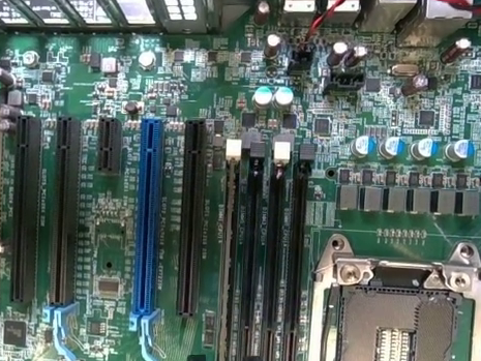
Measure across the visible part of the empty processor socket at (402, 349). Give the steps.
Physical size ≈ 4.7 cm
Endpoints: (341, 345), (447, 352)
Size in the image = √((447 - 341)² + (352 - 345)²) = 106 px
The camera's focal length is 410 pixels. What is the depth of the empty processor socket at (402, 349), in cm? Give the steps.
Depth = focal length × physical size / size in the image = 410 × 4.7 / 106 = 18.2 cm
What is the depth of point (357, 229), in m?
0.19
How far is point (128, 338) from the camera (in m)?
0.20
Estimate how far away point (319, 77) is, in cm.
18.7
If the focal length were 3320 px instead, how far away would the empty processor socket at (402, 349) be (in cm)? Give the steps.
Depth = focal length × physical size / size in the image = 3320 × 4.7 / 106 = 147.2 cm
